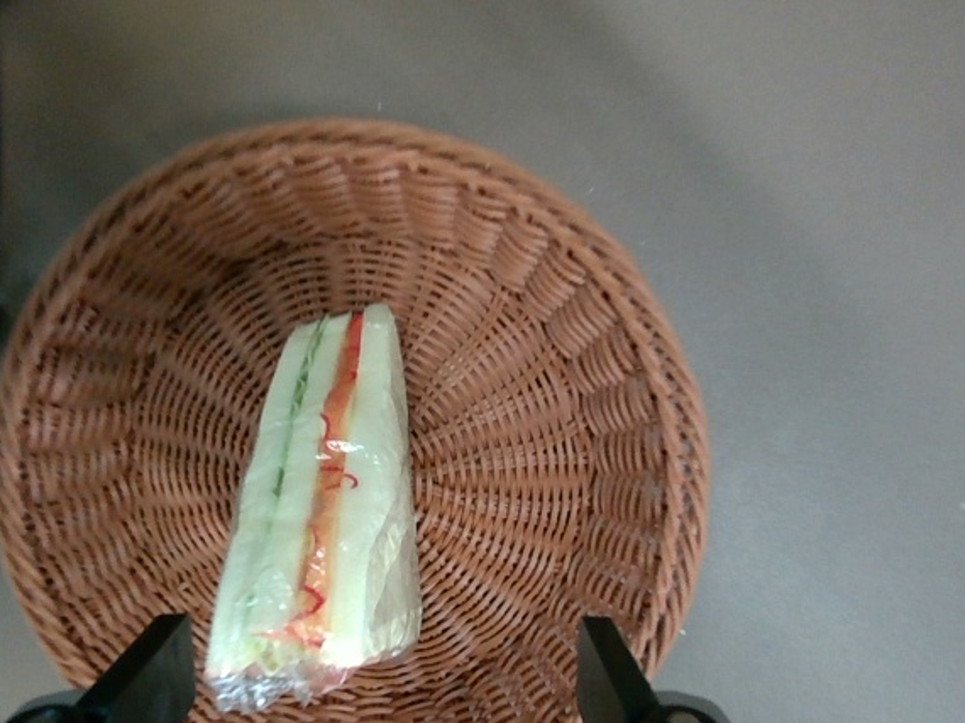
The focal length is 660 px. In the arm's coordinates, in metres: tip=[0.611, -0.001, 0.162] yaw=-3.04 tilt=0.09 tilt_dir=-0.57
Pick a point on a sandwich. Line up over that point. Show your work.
Sandwich: at (325, 510)
Spot straight below the gripper: (432, 497)
Gap right in the picture ≈ -0.029 m
Gap up in the picture ≈ 0.016 m
Picture right, in the arm's axes = (cos(yaw), sin(yaw)) = (cos(-3.04), sin(-3.04)) = (-0.995, -0.101)
Picture up, in the arm's axes = (-sin(yaw), cos(yaw)) = (0.101, -0.995)
Move = gap right × picture right + gap up × picture up = -0.029 × (-0.995, -0.101) + 0.016 × (0.101, -0.995) = (0.030, -0.013) m
New position = tip + move = (0.611, -0.001) + (0.030, -0.013) = (0.641, -0.014) m
Distance to move = √(0.030² + (-0.013)²) = 0.033 m
Lined up before moving (within 0.02 m)? 0.033 ≥ 0.02, so no
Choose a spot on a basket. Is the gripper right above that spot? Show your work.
Basket: at (571, 339)
Spot straight below the gripper: (432, 497)
Gap right in the picture ≈ 0.061 m
Gap up in the picture ≈ 0.071 m
Picture right, in the arm's axes = (cos(yaw), sin(yaw)) = (cos(-3.04), sin(-3.04)) = (-0.995, -0.101)
Picture up, in the arm's axes = (-sin(yaw), cos(yaw)) = (0.101, -0.995)
Move = gap right × picture right + gap up × picture up = 0.061 × (-0.995, -0.101) + 0.071 × (0.101, -0.995) = (-0.054, -0.077) m
New position = tip + move = (0.611, -0.001) + (-0.054, -0.077) = (0.557, -0.078) m
Distance to move = √((-0.054)² + (-0.077)²) = 0.094 m
Lined up (within 0.02 m)? 0.094 ≥ 0.02, so no
